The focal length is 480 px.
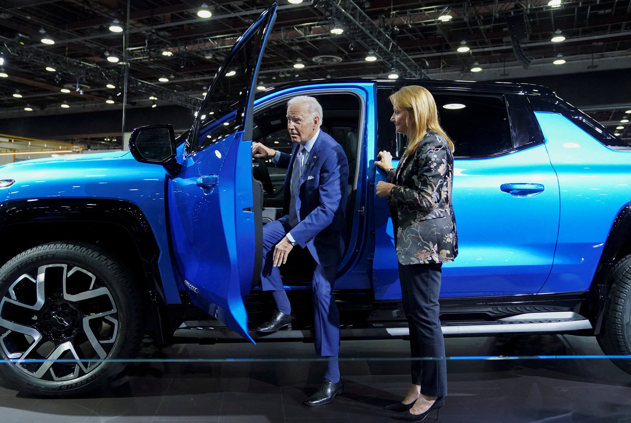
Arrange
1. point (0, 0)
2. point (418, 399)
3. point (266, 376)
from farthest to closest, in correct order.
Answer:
point (0, 0), point (266, 376), point (418, 399)

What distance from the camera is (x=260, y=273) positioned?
2.10 m

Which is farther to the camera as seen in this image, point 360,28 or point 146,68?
point 146,68

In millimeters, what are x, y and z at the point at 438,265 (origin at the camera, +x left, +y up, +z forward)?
(-529, -232, 2082)

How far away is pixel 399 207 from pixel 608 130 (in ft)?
4.39

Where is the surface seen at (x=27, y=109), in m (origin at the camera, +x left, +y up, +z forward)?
(10.20, 3.59, 17.14)

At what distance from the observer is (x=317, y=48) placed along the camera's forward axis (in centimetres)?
1151

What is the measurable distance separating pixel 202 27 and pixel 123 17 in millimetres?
1618

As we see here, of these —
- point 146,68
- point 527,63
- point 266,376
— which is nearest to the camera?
point 266,376

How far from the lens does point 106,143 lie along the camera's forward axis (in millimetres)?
19109

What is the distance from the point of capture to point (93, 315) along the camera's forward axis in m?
2.25

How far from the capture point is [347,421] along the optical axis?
2146 mm

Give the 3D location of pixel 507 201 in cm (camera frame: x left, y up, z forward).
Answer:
(-94, 5, 237)

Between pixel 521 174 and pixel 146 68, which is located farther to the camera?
pixel 146 68

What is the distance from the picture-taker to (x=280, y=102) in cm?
250

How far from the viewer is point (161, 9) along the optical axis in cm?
934

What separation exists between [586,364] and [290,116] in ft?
7.50

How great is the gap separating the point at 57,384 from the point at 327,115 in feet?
6.77

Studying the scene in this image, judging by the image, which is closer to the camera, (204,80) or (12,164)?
(12,164)

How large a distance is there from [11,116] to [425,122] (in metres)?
19.2

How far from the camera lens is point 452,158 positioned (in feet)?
6.77

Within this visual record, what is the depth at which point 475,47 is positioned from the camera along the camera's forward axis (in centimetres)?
1141

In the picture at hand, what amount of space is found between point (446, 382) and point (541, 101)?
1.54 m
